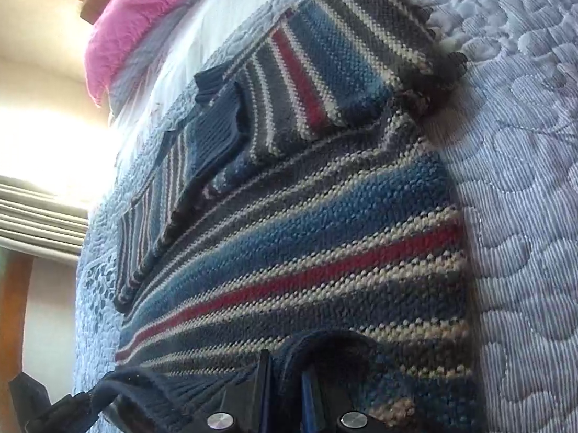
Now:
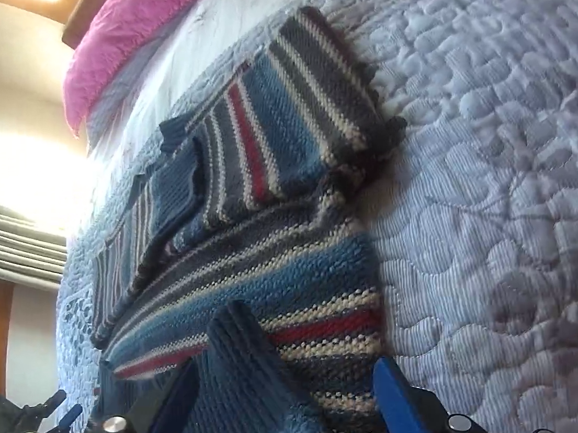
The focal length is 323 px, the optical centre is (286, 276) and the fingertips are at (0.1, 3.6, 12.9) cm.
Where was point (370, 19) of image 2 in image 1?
out of view
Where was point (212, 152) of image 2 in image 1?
[256, 93]
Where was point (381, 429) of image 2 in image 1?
[471, 359]
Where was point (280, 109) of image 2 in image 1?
[333, 45]
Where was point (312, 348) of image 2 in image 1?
[387, 272]
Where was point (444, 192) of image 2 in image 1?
[516, 116]
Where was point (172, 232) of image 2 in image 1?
[211, 173]
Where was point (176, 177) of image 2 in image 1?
[215, 121]
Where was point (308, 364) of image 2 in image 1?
[382, 290]
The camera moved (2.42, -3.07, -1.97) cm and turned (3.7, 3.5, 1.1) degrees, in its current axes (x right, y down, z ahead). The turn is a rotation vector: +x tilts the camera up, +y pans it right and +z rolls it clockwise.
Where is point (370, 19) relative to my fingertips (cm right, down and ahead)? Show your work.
In image 1: out of view, so can't triangulate
Estimated depth: about 19.2 cm
Right of the camera: about 6.8 cm
Down from the camera: about -20.9 cm
Offset = (right, down, depth) - fingertips = (6.8, -20.9, 19.2) - (0.1, 3.6, 12.9) = (6.7, -24.5, 6.3) cm
Would closing now pinch that exact spot? no
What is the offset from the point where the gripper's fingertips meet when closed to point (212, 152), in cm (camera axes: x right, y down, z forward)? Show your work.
In image 1: (256, 93)
Lens distortion: too large to triangulate
Estimated depth: about 29.2 cm
Right of the camera: about -7.2 cm
Down from the camera: about -12.1 cm
Offset = (right, down, depth) - fingertips = (-7.2, -12.1, 29.2) - (0.1, 3.6, 12.9) = (-7.3, -15.7, 16.3) cm
Would closing now pinch that exact spot? no
